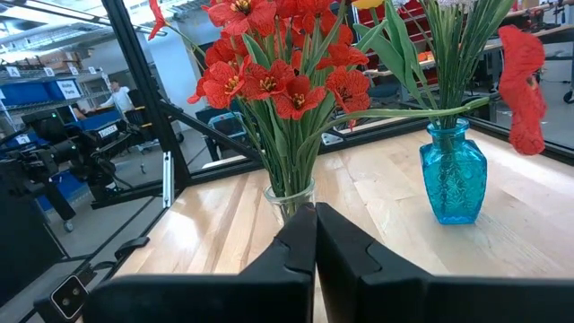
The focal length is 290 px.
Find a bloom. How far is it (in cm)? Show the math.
Position in the image: (347, 83)
Edges: (337, 67), (363, 109)
Apparent size = √((363 − 337)² + (109 − 67)²) = 49 px
Actual size ≈ 2.9 cm
Depth = focal length × actual size / apparent size = 290 × 2.9 / 49 = 17.2 cm
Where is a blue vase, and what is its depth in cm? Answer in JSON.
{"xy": [453, 160], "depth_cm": 33.9}
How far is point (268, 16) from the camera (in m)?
0.141
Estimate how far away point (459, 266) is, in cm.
30.8
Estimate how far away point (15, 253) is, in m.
2.028
